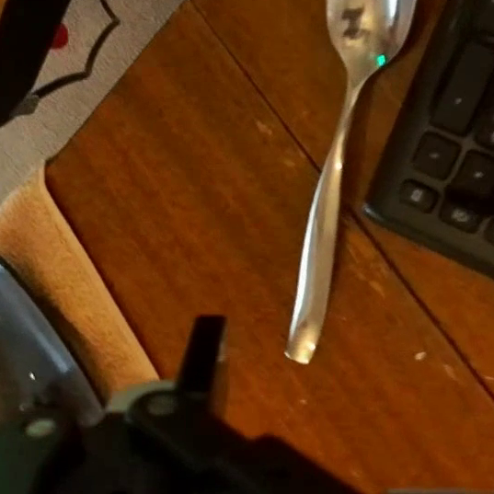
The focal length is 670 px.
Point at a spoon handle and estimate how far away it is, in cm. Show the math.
Position in the image: (316, 262)
Endpoints: (300, 362), (345, 94)
Apparent span = sqrt((345 - 300)**2 + (362 - 94)**2) = 272 px
Physical span ~ 13.5 cm
Depth = focal length * physical span / apparent span = 670 * 13.5 / 272 = 33.3 cm
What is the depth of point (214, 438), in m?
0.105
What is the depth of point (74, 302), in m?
0.395
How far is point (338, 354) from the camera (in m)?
0.340
